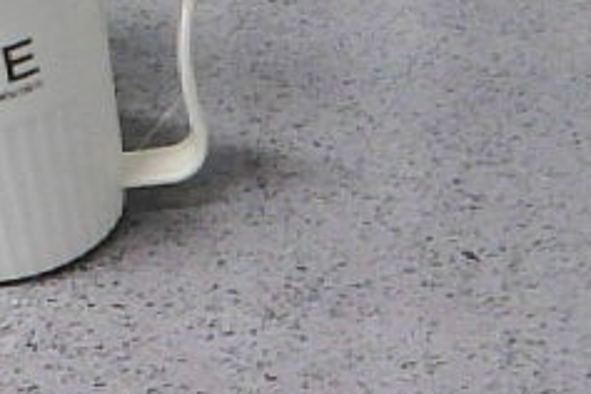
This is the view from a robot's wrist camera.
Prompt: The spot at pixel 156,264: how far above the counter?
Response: 0.000 m

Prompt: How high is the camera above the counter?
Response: 0.217 m

